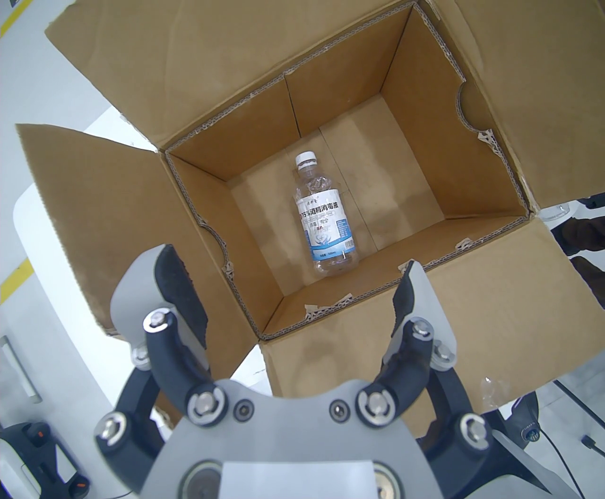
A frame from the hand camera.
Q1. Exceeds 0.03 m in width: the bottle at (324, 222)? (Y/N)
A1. Y

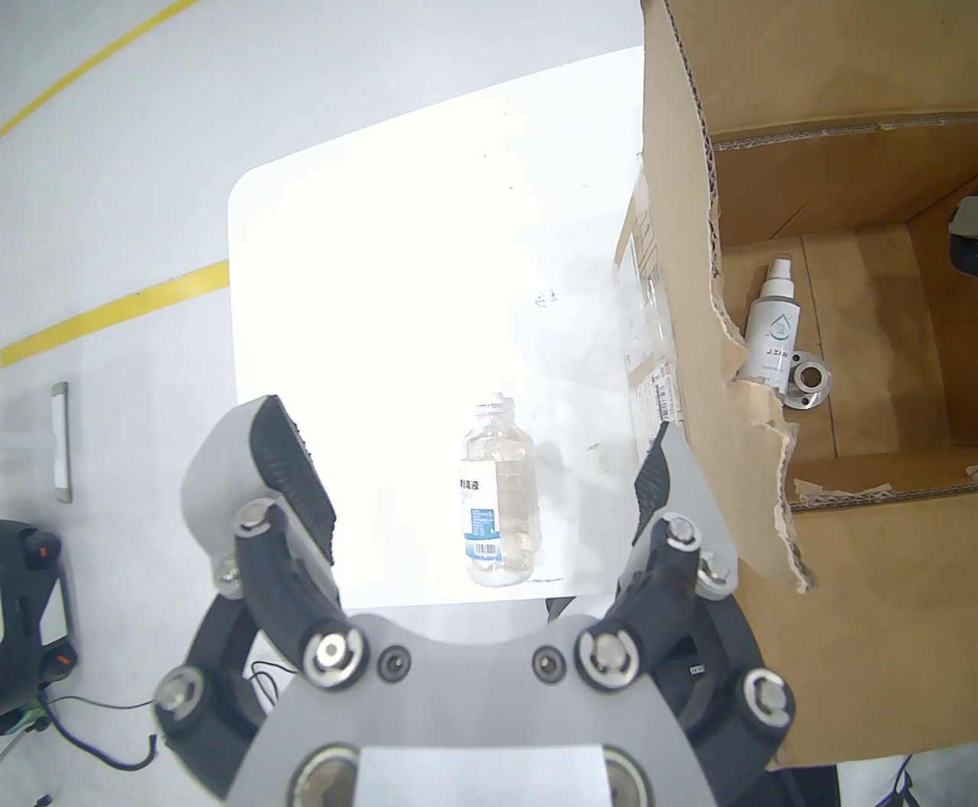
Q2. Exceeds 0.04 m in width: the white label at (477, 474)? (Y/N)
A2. N

